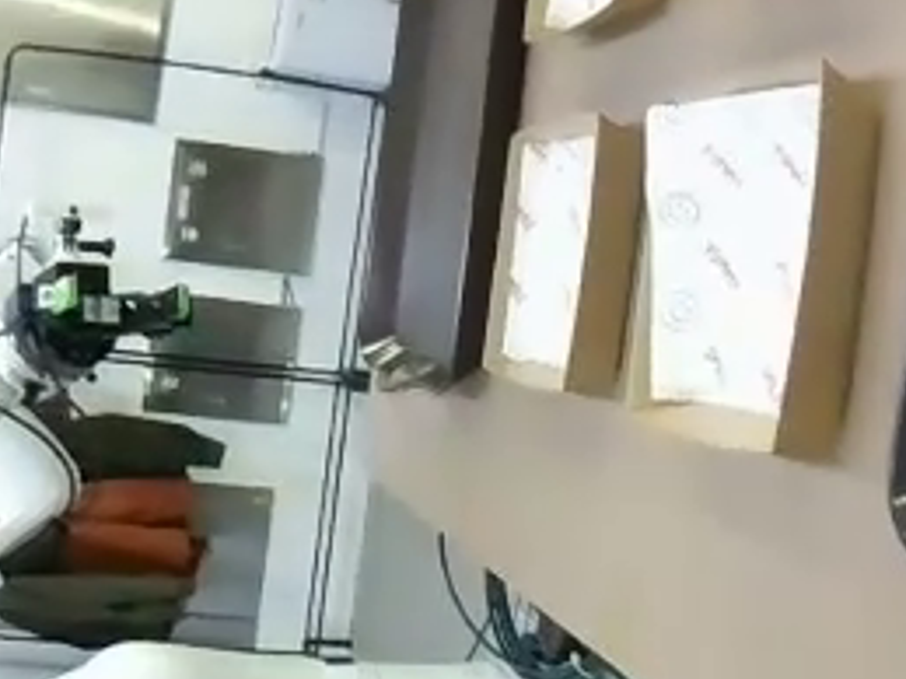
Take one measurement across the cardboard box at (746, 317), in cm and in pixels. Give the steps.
True size ≈ 14.3 cm
Endpoints: (736, 444), (765, 89)
Size in the image = √((765 - 736)² + (444 - 89)²) = 356 px
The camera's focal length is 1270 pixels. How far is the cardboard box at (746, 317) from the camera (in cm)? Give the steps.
Distance from the camera = focal length × true size / size in the image = 1270 × 14.3 / 356 = 51.0 cm
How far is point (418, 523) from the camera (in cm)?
393.0
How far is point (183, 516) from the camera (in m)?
4.240
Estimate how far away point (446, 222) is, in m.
0.928
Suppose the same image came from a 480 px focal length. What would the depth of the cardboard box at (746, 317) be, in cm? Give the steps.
Distance from the camera = focal length × true size / size in the image = 480 × 14.3 / 356 = 19.3 cm
